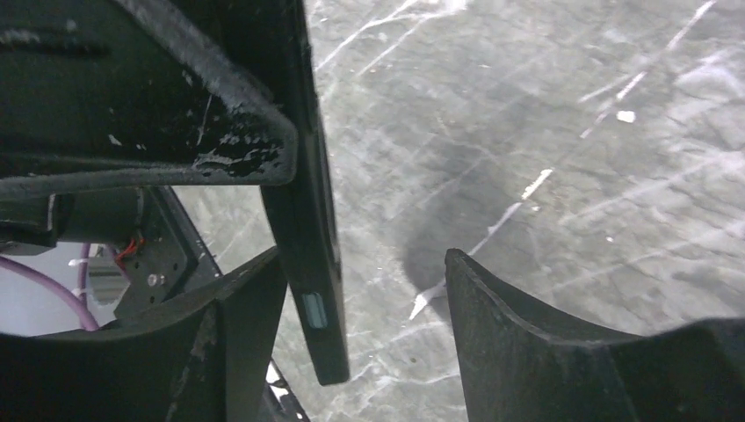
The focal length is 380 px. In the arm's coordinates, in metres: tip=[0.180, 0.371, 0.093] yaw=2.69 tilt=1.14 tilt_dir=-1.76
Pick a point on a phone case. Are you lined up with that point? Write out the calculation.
Phone case: at (309, 221)
Where the gripper would land if lowered vertically: (364, 257)
Gap right in the picture: about 0.022 m, ignoring height (the point only appears left of the landing spot because of the viewpoint)
Gap up in the picture: about 0.004 m
Picture right, in the arm's axes = (cos(yaw), sin(yaw)) = (cos(2.69), sin(2.69)) = (-0.900, 0.436)
Picture up, in the arm's axes = (-sin(yaw), cos(yaw)) = (-0.436, -0.900)
Move = gap right * picture right + gap up * picture up = 0.022 * (-0.900, 0.436) + 0.004 * (-0.436, -0.900) = (-0.022, 0.006) m
New position = tip + move = (0.180, 0.371) + (-0.022, 0.006) = (0.158, 0.377) m
Distance to move = sqrt((-0.022)^2 + 0.006^2) = 0.023 m
Lined up (within 0.02 m)? 0.023 >= 0.02, so no
